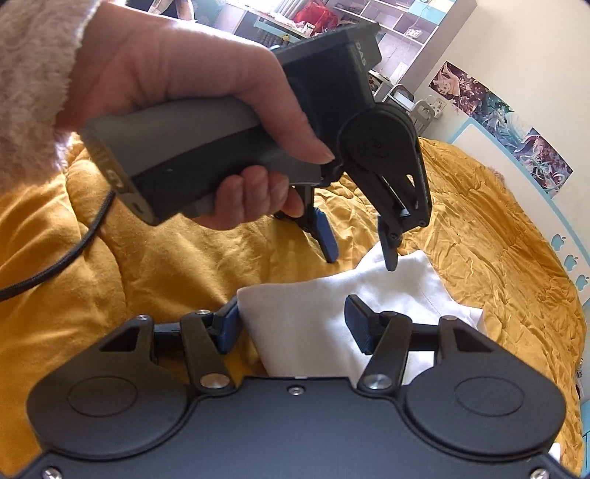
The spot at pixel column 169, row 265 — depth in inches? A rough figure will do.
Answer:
6
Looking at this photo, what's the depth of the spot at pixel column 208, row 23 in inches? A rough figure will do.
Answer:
63
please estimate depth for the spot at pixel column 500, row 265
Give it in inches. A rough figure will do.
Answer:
30
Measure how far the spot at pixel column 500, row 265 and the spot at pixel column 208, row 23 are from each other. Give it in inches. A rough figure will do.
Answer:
96
